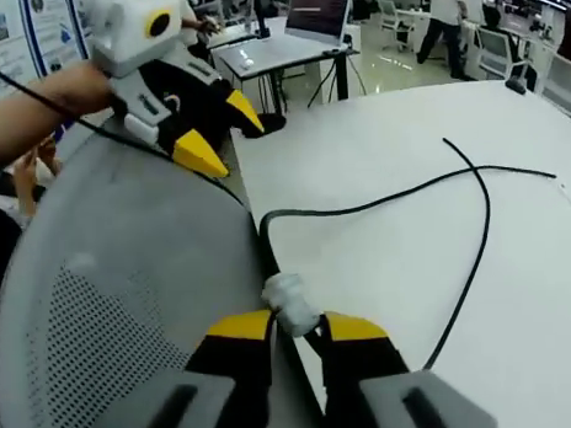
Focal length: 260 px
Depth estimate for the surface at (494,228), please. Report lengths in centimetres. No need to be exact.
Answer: Approx. 30 centimetres.
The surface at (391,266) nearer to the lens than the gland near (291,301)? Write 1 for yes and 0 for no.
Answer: 0
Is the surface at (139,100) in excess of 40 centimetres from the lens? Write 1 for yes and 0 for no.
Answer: 0
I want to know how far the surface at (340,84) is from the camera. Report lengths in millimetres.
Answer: Approx. 733 millimetres.
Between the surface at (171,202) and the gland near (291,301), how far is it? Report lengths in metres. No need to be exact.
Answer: Approx. 0.19 metres.
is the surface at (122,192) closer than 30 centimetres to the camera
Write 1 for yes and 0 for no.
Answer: 1
